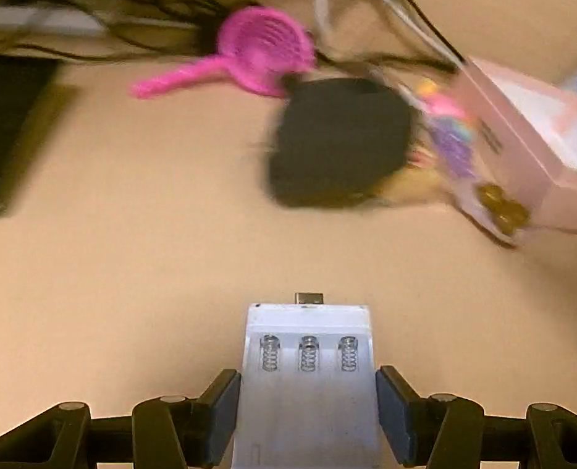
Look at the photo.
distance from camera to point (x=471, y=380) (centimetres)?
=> 20.0 cm
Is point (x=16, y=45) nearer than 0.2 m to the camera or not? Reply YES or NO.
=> NO
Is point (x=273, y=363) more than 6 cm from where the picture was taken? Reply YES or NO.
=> YES
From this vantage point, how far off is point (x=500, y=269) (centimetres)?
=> 26.2 cm
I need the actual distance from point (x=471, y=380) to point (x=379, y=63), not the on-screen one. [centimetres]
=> 32.5 cm
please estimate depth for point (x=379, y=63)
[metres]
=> 0.424 m
